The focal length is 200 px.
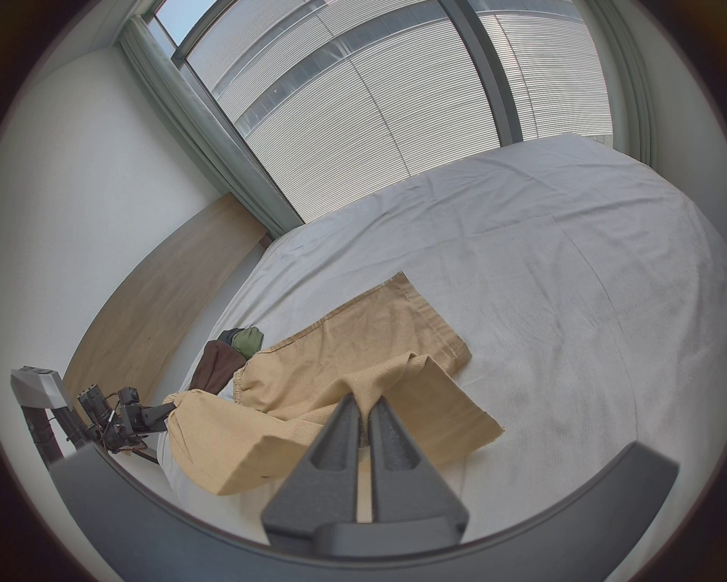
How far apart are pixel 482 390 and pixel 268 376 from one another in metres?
0.388

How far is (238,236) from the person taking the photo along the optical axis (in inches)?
43.32

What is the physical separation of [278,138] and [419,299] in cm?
126.1

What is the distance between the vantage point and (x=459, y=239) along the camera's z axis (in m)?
0.407

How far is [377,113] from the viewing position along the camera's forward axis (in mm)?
788

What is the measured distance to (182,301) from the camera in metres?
0.750

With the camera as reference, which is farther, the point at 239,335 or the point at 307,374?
the point at 239,335

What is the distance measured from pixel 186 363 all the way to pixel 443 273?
43.57 inches

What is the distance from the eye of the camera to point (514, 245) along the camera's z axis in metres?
0.316

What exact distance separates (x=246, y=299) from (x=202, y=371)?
0.404 metres

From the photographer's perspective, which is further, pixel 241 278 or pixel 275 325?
pixel 241 278

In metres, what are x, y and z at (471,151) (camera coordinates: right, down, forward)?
(0.582, -0.750, 0.830)

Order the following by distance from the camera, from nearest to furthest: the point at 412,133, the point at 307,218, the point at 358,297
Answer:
the point at 358,297
the point at 412,133
the point at 307,218

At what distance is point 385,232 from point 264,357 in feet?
1.586

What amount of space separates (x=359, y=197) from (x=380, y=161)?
0.252 m

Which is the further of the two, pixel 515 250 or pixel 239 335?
pixel 239 335

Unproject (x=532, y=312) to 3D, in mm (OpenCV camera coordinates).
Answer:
(244, 30, 225)

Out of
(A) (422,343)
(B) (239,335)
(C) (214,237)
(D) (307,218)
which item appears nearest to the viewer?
(A) (422,343)

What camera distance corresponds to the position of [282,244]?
1.143 meters

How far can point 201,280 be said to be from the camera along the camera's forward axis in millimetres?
859

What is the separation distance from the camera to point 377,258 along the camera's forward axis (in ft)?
1.694

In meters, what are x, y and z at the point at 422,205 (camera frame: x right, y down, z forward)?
(0.198, -0.288, 0.607)

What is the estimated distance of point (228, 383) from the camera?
424 mm
